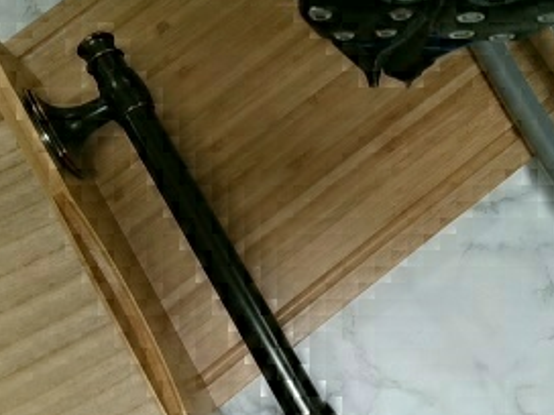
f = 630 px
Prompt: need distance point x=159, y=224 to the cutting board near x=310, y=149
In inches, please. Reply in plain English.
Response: Close to 4.5 inches.

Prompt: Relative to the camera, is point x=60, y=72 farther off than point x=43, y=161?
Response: Yes

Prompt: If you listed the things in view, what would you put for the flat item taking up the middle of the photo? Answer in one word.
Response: Board

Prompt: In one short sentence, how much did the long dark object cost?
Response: I can't tell its price from the photo.

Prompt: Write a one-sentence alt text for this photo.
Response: A shiny black bar with a round flange lies across a wooden board on a white marbled surface.

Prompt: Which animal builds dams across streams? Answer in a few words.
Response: The beaver.

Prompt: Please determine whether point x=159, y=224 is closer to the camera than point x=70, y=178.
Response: No

